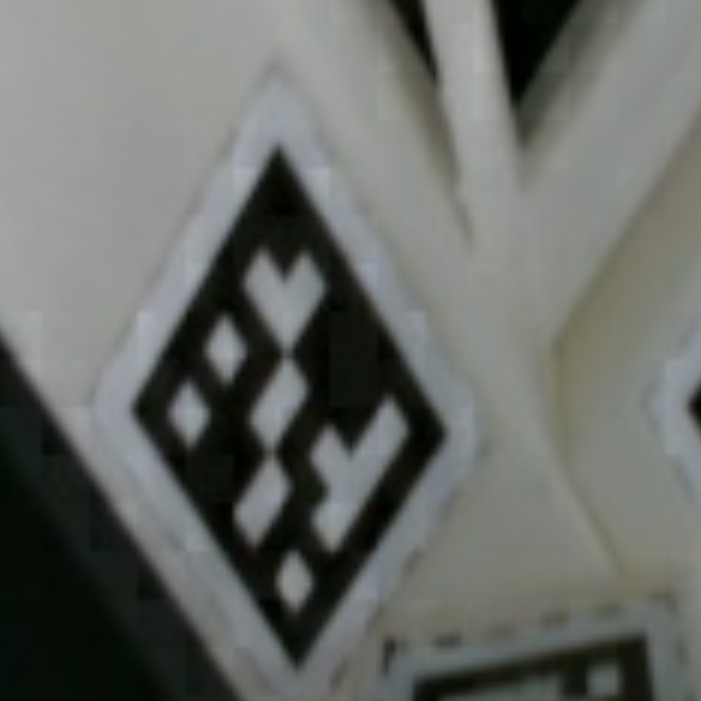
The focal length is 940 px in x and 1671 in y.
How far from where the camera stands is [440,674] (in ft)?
0.26

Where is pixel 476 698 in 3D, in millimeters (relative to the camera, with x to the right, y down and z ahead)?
(10, 16, 76)

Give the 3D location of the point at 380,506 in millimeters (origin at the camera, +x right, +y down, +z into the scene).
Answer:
(3, 8, 83)

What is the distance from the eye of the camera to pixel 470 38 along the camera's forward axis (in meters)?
0.08

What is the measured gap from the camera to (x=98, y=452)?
0.281ft

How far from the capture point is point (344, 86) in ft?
0.26

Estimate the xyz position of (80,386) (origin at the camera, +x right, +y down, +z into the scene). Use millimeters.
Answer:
(-23, 2, 85)

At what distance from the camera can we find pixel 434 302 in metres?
0.08

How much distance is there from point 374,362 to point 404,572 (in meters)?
0.01

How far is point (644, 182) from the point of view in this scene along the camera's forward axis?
8.1 cm

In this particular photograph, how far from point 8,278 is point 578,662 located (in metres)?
0.05

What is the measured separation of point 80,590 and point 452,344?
0.480ft

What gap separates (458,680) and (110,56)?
0.04 metres

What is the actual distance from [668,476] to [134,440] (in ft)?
0.15

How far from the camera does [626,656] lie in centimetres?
7.4

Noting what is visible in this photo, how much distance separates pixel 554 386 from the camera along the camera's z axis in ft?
0.27

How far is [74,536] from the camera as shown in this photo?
0.670 feet
